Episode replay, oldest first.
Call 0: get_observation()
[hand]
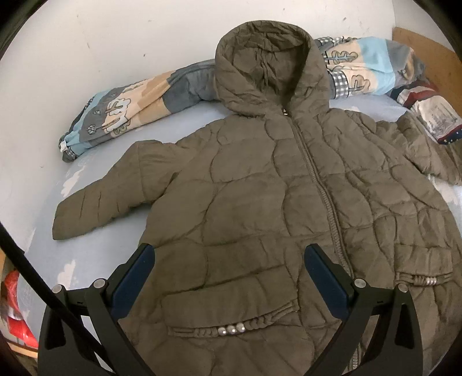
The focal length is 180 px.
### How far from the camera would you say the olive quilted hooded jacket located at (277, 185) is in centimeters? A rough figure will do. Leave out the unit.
22

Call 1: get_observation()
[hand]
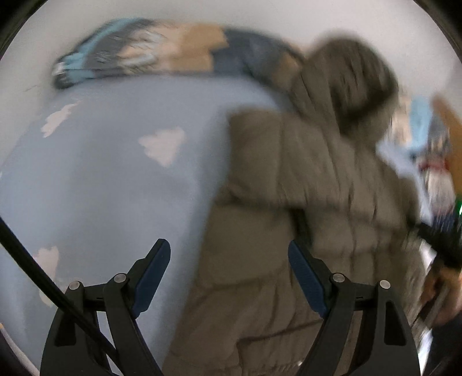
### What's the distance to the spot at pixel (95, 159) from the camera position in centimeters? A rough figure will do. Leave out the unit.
24

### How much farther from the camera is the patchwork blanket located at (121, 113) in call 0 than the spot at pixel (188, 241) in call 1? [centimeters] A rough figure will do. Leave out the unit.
32

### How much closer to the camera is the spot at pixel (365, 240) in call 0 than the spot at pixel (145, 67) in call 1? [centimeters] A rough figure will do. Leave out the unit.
26

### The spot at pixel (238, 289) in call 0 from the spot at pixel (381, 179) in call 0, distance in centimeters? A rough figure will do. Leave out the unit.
23

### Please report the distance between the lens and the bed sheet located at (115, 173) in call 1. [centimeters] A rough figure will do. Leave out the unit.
24

